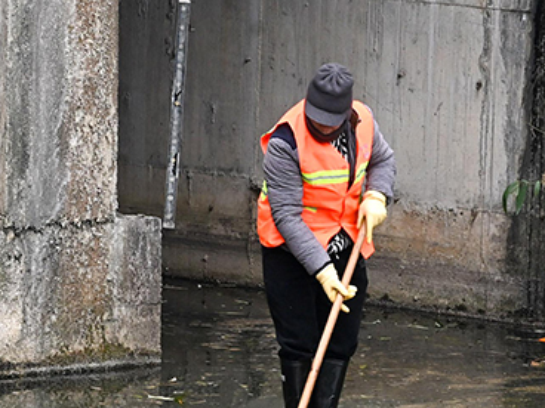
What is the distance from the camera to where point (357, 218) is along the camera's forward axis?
16.6m

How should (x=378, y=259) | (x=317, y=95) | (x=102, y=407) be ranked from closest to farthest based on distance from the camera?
(x=317, y=95) < (x=102, y=407) < (x=378, y=259)

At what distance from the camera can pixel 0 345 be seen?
70.6 ft

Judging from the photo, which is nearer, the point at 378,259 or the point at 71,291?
the point at 71,291

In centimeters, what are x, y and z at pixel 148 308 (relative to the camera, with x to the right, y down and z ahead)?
(-71, 60, 2248)

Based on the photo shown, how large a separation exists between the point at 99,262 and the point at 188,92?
21.5ft

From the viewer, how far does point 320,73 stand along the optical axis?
1600cm

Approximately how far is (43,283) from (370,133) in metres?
5.52

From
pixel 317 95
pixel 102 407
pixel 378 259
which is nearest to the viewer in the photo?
pixel 317 95

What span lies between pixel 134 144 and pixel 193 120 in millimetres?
982

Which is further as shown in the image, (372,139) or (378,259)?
(378,259)

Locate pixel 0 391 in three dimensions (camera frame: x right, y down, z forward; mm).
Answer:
(-1451, 1000, 20981)

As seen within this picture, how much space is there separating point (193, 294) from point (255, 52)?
1.84 meters

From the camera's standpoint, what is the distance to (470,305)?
25660 mm

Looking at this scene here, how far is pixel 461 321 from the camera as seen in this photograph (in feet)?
83.5

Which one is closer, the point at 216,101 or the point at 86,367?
the point at 86,367

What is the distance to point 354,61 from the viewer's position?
26606 mm

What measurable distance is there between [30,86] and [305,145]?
208 inches

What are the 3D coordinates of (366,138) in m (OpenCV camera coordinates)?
(0.39, -0.28, 16.46)

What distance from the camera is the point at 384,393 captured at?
21.2 metres

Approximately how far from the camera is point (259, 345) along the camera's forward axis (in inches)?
930

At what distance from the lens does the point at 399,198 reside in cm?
2630

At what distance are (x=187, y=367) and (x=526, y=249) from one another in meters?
3.68
